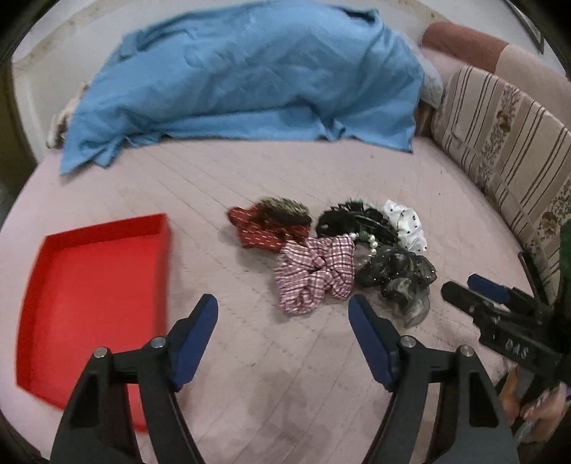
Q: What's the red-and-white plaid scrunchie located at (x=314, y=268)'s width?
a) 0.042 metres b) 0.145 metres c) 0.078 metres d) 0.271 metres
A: c
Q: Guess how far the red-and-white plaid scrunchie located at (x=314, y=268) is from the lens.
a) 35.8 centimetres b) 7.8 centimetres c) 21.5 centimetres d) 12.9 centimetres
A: c
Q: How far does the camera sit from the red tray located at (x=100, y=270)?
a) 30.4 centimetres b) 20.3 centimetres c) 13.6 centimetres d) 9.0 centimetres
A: b
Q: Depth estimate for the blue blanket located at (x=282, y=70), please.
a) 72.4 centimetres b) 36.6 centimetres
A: b
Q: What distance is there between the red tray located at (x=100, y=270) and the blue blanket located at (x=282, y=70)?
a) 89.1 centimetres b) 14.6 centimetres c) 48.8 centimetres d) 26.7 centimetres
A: c
